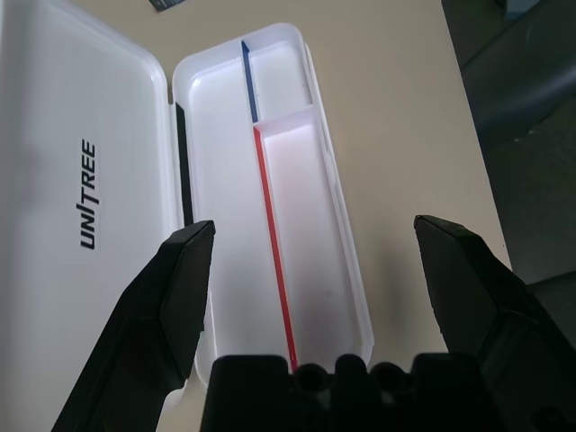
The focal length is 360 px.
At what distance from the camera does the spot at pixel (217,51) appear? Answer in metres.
0.219 m

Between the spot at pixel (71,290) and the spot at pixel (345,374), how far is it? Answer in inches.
4.9 in

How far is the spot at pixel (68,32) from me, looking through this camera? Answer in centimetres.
17.5 cm

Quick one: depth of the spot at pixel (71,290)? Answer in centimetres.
14.2 cm

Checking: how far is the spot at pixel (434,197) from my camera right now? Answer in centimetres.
17.5 cm

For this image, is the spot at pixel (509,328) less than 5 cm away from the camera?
no

